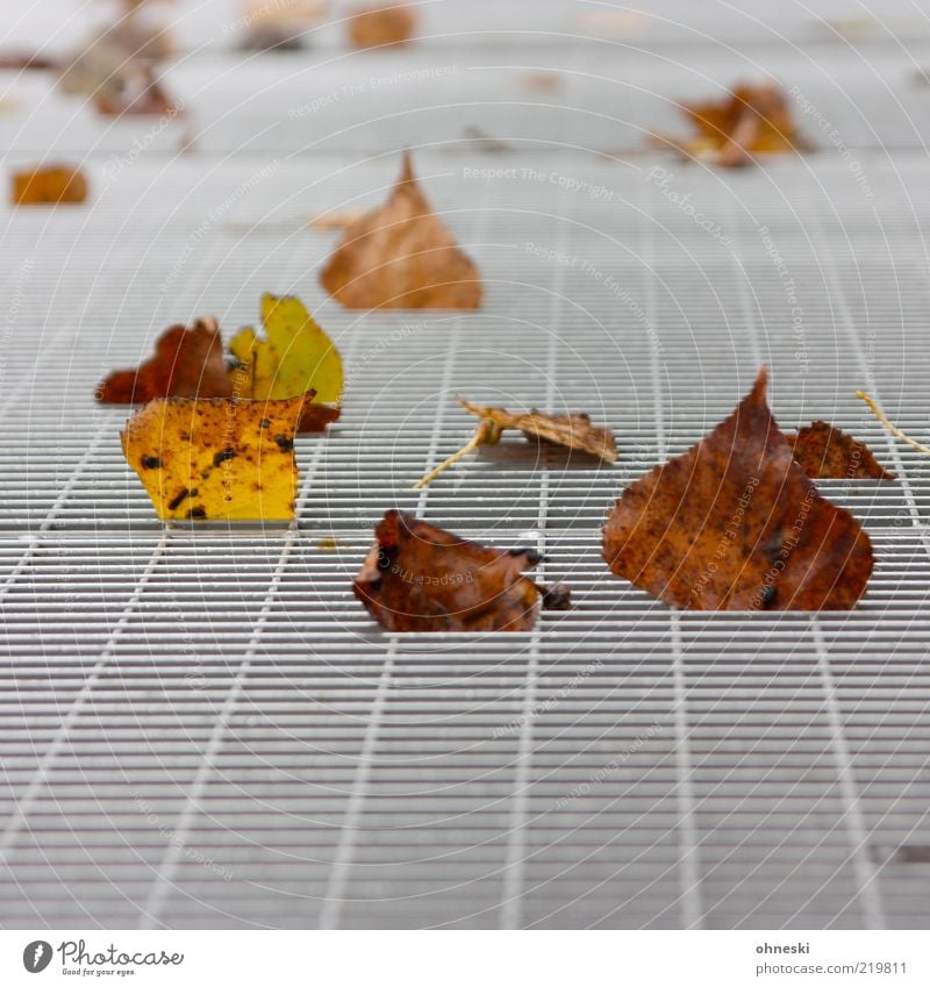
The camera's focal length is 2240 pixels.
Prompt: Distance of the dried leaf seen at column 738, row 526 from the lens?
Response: 42.1 centimetres.

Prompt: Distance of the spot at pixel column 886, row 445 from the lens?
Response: 48.8 centimetres.

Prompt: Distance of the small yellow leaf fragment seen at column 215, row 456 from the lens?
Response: 45.2 centimetres.

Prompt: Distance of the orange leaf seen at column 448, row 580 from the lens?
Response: 41.8 centimetres.

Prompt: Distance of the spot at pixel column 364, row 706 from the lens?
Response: 39.1 centimetres.

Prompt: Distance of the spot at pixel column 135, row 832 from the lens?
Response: 36.6 centimetres.

